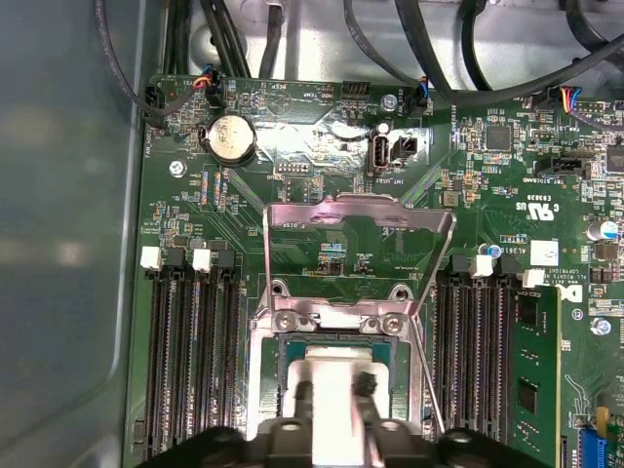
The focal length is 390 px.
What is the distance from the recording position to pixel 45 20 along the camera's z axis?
0.356ft

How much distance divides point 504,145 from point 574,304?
8.0cm

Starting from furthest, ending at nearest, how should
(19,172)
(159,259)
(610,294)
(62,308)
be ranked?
1. (610,294)
2. (159,259)
3. (62,308)
4. (19,172)

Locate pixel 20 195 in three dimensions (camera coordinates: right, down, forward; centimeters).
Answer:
(-7.7, -1.2, 10.2)

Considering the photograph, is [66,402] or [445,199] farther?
[445,199]

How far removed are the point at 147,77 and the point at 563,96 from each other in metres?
0.183

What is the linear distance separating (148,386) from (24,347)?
6.8cm

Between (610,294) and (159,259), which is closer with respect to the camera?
(159,259)

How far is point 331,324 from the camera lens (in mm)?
167

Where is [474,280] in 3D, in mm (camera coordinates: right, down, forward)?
(69, 17, 163)

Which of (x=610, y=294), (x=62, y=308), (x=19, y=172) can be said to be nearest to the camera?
(x=19, y=172)

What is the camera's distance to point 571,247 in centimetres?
17.8

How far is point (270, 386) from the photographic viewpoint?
0.549ft

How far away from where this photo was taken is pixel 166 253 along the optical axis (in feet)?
0.559

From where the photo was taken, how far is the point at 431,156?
178 millimetres

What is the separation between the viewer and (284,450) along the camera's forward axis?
81 millimetres

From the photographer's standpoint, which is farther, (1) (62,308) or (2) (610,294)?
(2) (610,294)

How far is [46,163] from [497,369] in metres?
0.187

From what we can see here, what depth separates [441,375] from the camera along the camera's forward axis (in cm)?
17.0

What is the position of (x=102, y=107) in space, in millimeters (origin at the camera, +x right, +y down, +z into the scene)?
(-77, -49, 143)

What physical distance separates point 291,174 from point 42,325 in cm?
10.9

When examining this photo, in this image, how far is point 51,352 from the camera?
0.387ft

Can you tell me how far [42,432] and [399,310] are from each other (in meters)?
0.135
